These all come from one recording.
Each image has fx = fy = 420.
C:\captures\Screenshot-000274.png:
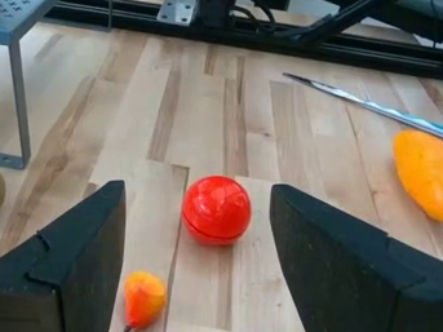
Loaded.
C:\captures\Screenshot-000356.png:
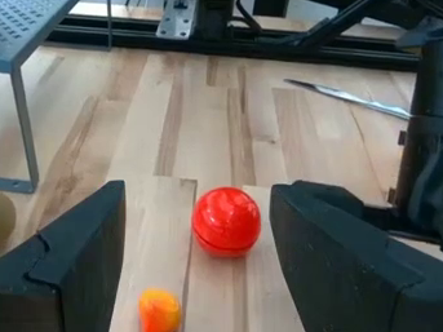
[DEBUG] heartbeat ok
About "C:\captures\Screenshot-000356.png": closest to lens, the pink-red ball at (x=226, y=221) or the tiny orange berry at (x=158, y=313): tiny orange berry
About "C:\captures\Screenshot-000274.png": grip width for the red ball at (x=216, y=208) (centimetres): 5
